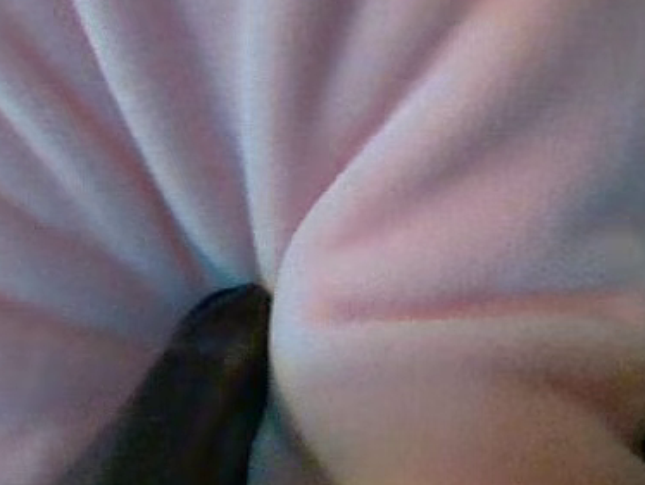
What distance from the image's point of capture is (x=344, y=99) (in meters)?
0.07

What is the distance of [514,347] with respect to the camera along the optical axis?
66 mm

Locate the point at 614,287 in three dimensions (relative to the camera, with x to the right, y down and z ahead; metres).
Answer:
(0.030, 0.005, 0.069)

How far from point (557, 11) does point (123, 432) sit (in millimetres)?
55

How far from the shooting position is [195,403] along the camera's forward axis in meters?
0.07

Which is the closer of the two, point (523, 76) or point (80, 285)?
point (523, 76)

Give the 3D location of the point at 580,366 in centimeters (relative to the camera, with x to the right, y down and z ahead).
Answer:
(2.5, 1.2, 6.7)

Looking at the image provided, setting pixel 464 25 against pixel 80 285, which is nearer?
pixel 464 25

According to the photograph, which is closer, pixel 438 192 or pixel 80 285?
pixel 438 192

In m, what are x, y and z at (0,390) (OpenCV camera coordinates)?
(-0.037, 0.017, 0.085)

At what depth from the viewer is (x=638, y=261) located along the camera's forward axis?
71 millimetres

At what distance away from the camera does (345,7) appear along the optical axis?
0.222ft

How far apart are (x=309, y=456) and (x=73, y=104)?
0.05 meters

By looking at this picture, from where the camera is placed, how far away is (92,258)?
8.8 centimetres

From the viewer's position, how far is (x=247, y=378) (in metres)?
0.07

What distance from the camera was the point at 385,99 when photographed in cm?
7.0

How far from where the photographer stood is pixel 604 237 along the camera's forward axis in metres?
0.07

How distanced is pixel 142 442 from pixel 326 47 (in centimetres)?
4.1

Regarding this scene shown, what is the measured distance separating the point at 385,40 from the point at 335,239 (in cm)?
2.0

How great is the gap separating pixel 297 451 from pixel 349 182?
0.091 feet

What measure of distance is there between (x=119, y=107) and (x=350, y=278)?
3.2 centimetres
